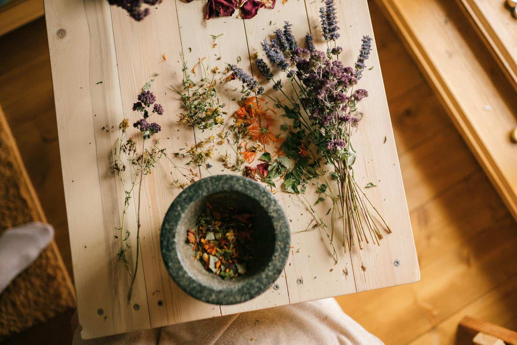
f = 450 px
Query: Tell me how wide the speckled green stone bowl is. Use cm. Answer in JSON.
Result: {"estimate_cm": 14.0}
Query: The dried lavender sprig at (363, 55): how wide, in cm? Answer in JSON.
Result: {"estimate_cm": 1.3}
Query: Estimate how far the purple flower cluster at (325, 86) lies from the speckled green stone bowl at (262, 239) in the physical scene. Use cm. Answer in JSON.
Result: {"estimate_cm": 19.0}
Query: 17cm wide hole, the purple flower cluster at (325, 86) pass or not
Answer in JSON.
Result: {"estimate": true}
